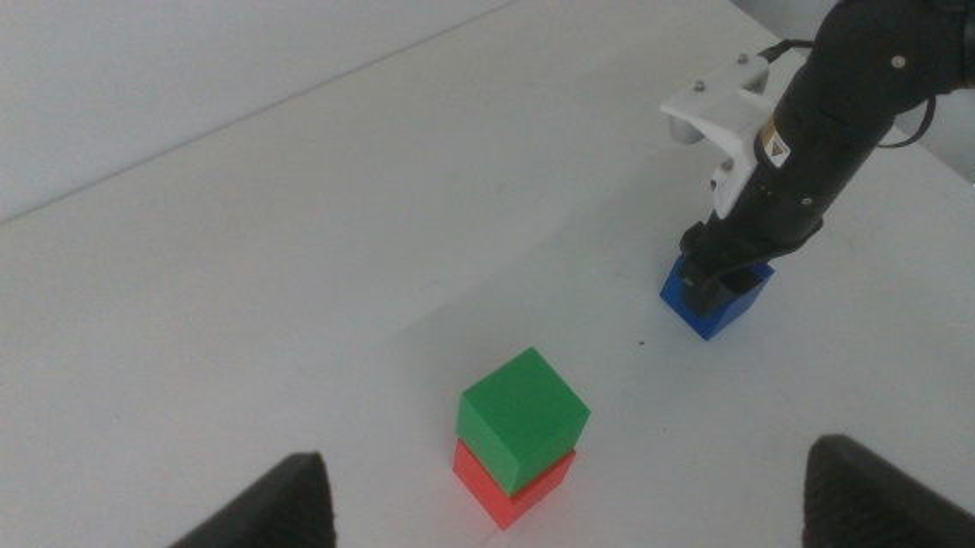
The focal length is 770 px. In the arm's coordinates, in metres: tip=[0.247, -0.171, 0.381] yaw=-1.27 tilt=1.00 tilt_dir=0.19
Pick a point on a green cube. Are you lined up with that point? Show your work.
Green cube: pixel (523, 413)
Going straight down, the gripper lands: below the image
Offset right in the image ≈ 0.021 m
Offset up in the image ≈ 0.145 m
Image right, in the arm's axes = (cos(yaw), sin(yaw)) = (cos(-1.27), sin(-1.27)) = (0.296, -0.955)
Image up, in the arm's axes = (-sin(yaw), cos(yaw)) = (0.955, 0.296)
Move = offset right * image right + offset up * image up = 0.021 * (0.296, -0.955) + 0.145 * (0.955, 0.296) = (0.145, 0.023) m
Target = tip + move = (0.247, -0.171) + (0.145, 0.023) = (0.392, -0.148) m
Distance to move = sqrt(0.145^2 + 0.023^2) = 0.147 m
Lined up (within 0.02 m)? 0.147 >= 0.02, so no
